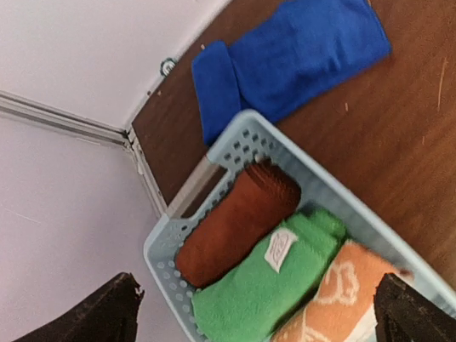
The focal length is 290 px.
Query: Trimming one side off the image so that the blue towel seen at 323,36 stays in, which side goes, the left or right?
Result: left
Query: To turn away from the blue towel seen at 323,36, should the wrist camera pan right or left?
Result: left
